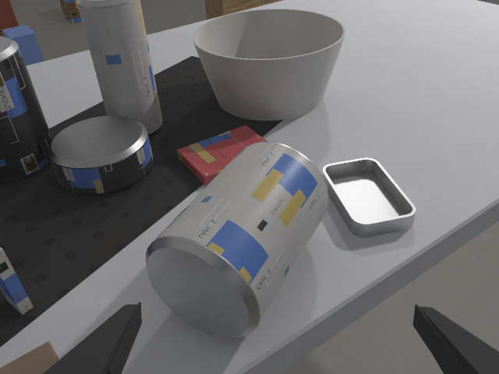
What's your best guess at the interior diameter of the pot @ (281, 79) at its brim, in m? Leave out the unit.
0.155
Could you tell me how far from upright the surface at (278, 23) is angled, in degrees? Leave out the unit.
14
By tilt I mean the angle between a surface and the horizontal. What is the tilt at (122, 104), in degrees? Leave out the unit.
90
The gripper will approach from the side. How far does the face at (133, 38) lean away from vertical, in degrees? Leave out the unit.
0
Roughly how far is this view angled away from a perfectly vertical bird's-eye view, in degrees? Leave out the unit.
53
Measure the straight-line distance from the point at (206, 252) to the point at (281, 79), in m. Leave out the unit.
0.252
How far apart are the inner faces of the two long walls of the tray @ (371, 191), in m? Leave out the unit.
0.045
